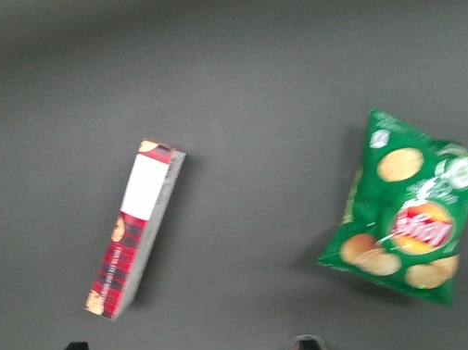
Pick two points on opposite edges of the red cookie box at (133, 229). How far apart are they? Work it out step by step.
Real span ≈ 22.7 cm
Edge pixels: (103, 316), (164, 144)
Span in the image = √((164 - 103)² + (316 - 144)²) = 182 px
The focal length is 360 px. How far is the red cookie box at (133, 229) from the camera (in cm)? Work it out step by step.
Distance from the camera = focal length × real span / span in the image = 360 × 22.7 / 182 = 44.9 cm
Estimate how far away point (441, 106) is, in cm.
44.4
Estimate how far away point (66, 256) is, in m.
0.54
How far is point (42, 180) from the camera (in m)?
0.53
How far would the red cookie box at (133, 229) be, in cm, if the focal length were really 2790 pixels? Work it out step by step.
Distance from the camera = focal length × real span / span in the image = 2790 × 22.7 / 182 = 348.0 cm
